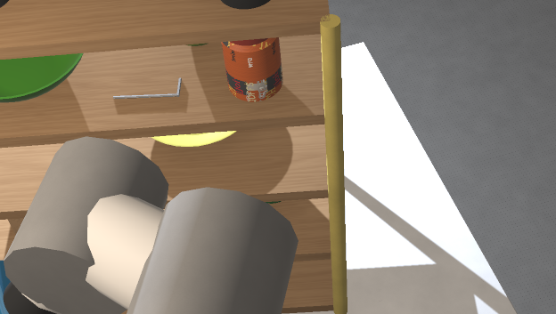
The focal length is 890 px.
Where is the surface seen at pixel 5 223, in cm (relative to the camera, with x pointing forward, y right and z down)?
(122.0, -37.7, 9.3)

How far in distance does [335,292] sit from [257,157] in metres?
0.240

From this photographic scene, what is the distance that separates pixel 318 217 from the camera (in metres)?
1.190

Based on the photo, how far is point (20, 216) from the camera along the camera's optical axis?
1.075 metres

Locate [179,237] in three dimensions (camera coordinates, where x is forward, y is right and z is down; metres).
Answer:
(0.627, -0.070, 0.057)

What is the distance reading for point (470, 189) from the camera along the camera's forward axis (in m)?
2.243

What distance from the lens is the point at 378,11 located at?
2705 millimetres

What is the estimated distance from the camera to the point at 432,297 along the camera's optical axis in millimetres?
1266

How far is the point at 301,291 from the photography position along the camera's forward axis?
1.269 meters

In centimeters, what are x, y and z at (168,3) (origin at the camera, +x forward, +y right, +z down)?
(89.2, -11.0, -15.5)

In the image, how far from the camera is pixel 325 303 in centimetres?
125.3

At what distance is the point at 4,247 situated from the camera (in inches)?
46.99

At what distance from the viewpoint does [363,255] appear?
1320 millimetres

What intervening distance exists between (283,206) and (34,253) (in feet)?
1.813

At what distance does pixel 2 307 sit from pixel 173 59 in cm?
36.4

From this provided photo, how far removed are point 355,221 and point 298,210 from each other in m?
0.186
